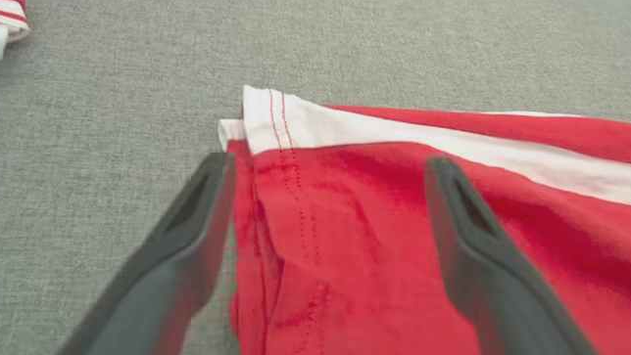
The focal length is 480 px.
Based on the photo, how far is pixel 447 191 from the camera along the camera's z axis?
0.092 metres

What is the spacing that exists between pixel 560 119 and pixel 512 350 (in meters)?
0.214

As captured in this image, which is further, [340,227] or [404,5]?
[404,5]

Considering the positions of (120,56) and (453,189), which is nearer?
(453,189)

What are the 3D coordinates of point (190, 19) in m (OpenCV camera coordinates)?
(-0.068, -0.086, 0.255)

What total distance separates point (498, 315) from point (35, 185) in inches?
6.74

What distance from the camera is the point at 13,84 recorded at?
0.202 metres

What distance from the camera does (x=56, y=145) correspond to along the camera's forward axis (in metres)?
0.191

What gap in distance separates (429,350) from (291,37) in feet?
0.575

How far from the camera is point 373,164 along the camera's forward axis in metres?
0.205

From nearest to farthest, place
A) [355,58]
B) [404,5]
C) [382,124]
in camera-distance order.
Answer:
[382,124]
[355,58]
[404,5]

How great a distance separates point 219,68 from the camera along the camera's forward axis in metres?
0.237

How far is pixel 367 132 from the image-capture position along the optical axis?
211mm

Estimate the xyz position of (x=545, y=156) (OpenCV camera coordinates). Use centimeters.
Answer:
(11.2, -1.0, 23.3)

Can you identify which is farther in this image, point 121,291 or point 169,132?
point 169,132

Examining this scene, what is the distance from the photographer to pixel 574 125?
247mm

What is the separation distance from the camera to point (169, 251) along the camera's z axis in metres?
0.077

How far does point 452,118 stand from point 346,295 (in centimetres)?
10.8

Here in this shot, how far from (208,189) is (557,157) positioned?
0.661 ft

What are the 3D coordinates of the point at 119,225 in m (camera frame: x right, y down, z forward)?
(-0.073, 0.018, 0.178)

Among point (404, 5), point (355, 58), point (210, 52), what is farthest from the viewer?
point (404, 5)

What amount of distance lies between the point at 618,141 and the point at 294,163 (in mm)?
173

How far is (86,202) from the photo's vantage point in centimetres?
18.0
